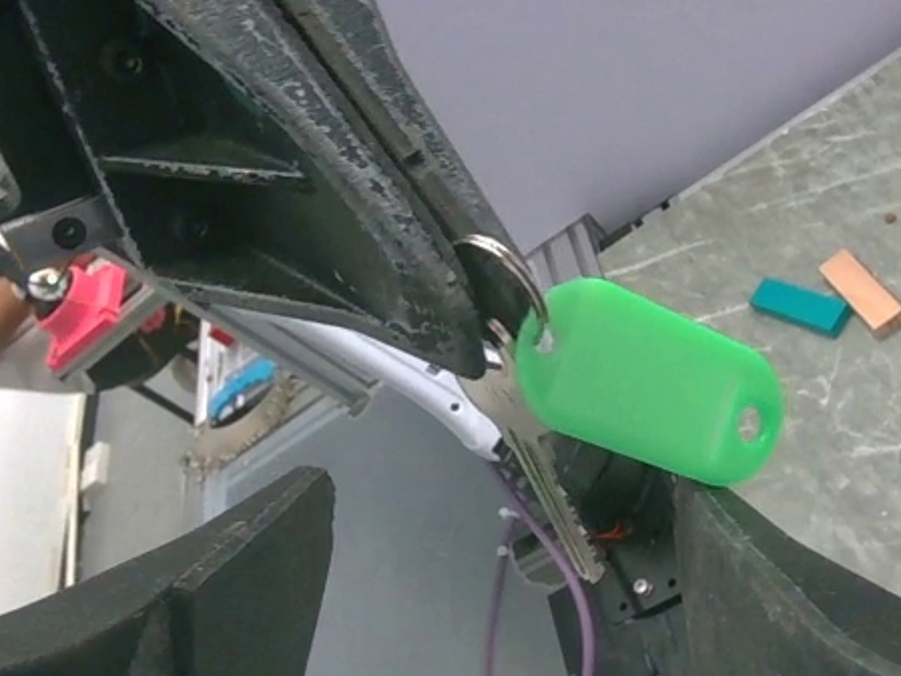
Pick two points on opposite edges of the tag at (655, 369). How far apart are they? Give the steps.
Actual size ~ 2.1 cm
Endpoints: (617, 453), (681, 316)
Size in the image = sqrt((681 - 617)**2 + (453 - 316)**2) = 151 px
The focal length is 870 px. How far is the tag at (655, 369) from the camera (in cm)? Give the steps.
Distance = focal length * actual size / size in the image = 870 * 2.1 / 151 = 12.1 cm
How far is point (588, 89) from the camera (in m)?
0.740
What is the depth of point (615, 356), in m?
0.118
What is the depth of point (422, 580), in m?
0.750
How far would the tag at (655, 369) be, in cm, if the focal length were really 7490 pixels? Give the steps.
Distance = focal length * actual size / size in the image = 7490 * 2.1 / 151 = 104.2 cm
